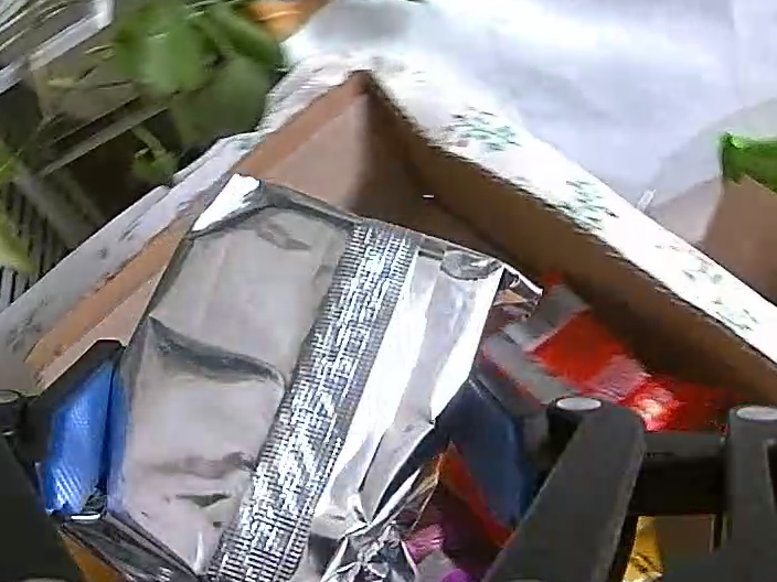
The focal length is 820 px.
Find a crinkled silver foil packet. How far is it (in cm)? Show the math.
Position in the image: (295, 362)
Opposite edges: (132, 339), (425, 466)
Apparent size = √((425 − 132)² + (466 − 339)²) = 319 px
Physical size ≈ 4.9 cm
Distance from the camera = focal length × physical size / apparent size = 820 × 4.9 / 319 = 12.6 cm
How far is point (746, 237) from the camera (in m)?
0.43
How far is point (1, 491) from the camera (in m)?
0.07
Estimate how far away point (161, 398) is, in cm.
11.9
